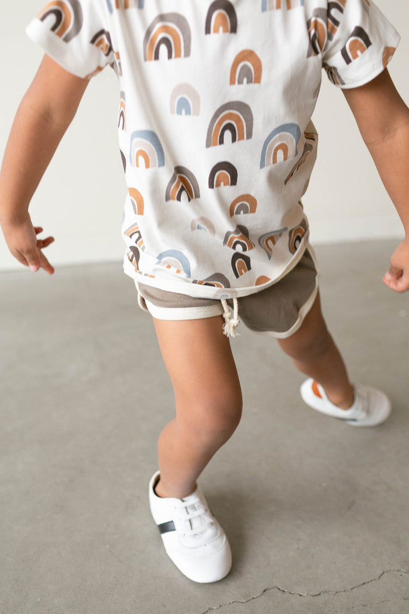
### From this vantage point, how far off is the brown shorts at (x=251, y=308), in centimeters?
105.3 centimeters

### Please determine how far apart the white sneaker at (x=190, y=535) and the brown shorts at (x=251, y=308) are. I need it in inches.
11.8 inches

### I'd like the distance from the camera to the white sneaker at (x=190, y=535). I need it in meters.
1.109 meters

